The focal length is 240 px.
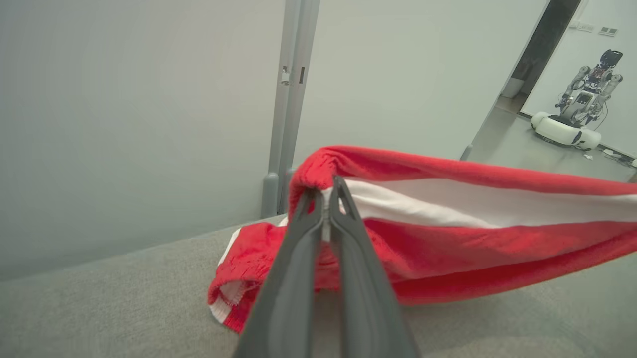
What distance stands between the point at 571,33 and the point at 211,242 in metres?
4.21

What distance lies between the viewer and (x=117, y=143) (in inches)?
15.19

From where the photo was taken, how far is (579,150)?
2.41 meters

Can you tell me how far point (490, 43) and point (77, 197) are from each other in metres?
1.14

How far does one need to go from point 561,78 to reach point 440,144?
3.12 meters

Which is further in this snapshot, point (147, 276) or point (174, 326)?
point (147, 276)

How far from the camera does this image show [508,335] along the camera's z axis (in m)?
0.22

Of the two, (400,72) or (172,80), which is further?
(400,72)

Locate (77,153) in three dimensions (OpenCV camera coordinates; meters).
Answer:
(-0.372, -0.029, 0.362)

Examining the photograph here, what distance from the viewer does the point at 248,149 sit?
0.52m

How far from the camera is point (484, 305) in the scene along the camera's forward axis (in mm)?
244

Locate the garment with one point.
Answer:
(448, 219)

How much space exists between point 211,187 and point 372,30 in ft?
1.62

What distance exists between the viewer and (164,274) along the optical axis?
0.706 feet

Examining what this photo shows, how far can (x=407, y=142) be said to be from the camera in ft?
2.74

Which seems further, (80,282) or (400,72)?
(400,72)

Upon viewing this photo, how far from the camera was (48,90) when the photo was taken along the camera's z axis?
0.30 metres

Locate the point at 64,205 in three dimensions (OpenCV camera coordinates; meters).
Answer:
(-0.425, 0.056, 0.389)
